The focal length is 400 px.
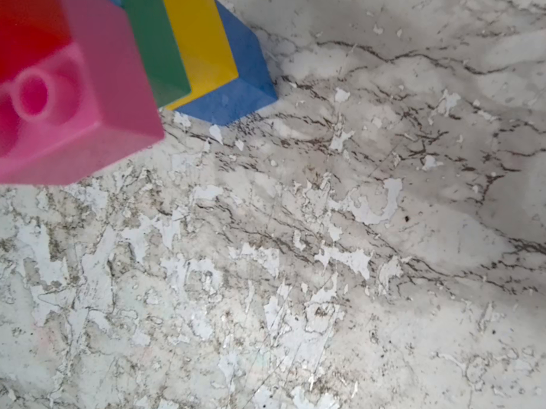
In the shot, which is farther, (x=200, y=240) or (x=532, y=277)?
(x=200, y=240)

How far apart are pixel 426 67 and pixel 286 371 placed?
0.488ft

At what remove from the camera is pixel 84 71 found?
0.265 ft

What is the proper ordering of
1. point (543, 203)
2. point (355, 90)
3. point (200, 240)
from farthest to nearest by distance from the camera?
point (200, 240)
point (355, 90)
point (543, 203)

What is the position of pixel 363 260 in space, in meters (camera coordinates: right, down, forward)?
(0.043, 0.024, 0.179)

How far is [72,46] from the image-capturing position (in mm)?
81

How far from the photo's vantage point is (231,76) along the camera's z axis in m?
0.154

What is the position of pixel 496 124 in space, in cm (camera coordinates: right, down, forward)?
(9.6, -3.2, 15.5)

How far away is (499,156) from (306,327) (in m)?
0.115

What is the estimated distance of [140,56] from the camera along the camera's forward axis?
96mm

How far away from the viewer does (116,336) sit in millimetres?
233

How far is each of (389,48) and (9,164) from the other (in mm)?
145

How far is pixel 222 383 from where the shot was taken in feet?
0.685

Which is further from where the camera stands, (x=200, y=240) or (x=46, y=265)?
(x=46, y=265)

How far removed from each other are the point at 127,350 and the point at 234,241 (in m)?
0.084

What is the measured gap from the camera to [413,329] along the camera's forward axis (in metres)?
0.170

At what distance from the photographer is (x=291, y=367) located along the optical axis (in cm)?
19.4

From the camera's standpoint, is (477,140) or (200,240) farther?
(200,240)

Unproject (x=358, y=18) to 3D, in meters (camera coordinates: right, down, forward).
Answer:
(0.040, -0.079, 0.179)

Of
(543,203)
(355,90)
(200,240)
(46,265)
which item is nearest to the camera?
(543,203)

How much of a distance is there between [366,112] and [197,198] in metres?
0.093

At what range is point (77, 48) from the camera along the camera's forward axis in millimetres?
81

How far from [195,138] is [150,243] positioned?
5.6 cm
